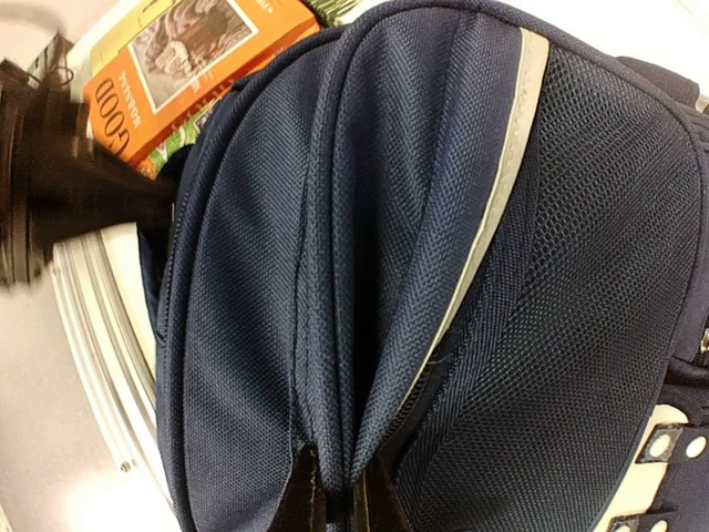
> What is the depth value of the point at x=439, y=418? Round it.
Around 4 inches.
> How far away from the viewer does the point at x=96, y=507 sit? Round it.
12 inches or so.
> What's the distance from my viewpoint to the point at x=604, y=277? Round it.
It's roughly 4 inches from the lens.
